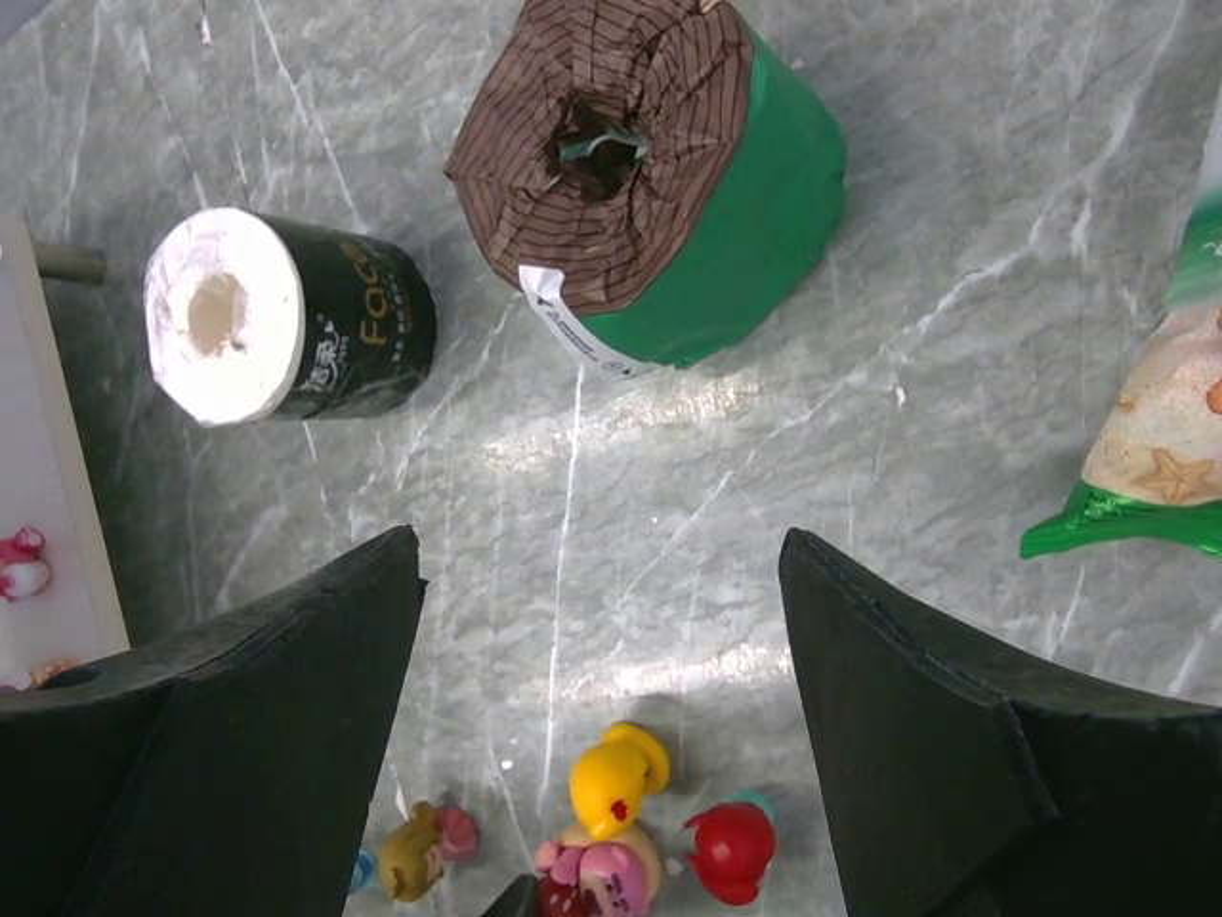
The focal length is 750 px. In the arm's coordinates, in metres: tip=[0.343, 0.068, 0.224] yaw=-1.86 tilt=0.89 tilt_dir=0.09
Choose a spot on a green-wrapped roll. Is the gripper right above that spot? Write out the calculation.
Green-wrapped roll: pixel (646, 170)
Going straight down, the gripper lands at: (815, 466)
Error right in the image ≈ -0.033 m
Error up in the image ≈ 0.105 m
Image right, in the arm's axes = (cos(yaw), sin(yaw)) = (cos(-1.86), sin(-1.86)) = (-0.285, -0.958)
Image up, in the arm's axes = (-sin(yaw), cos(yaw)) = (0.958, -0.285)
Move = error right · image right + error up · image up = -0.033 · (-0.285, -0.958) + 0.105 · (0.958, -0.285) = (0.110, 0.002) m
New position = tip + move = (0.343, 0.068) + (0.110, 0.002) = (0.453, 0.070) m
Distance to move = √(0.110² + 0.002²) = 0.110 m
Lined up (within 0.02 m)? 0.110 ≥ 0.02, so no
